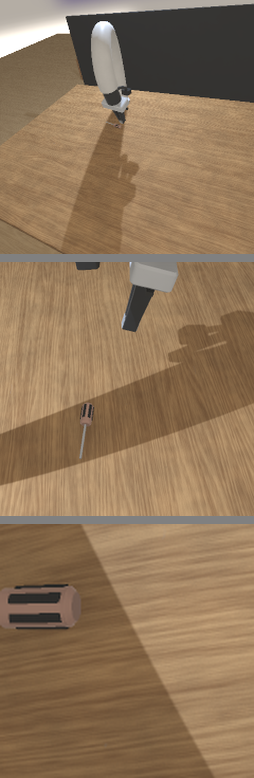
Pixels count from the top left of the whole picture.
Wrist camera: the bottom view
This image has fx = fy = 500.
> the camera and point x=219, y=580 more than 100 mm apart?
yes
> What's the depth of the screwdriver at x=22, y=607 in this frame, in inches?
approximately 9 in
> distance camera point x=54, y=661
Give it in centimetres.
approximately 26 cm
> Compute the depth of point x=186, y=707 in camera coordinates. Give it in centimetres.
approximately 24 cm
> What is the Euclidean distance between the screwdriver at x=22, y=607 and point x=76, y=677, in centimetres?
approximately 5 cm
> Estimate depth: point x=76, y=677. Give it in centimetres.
approximately 26 cm
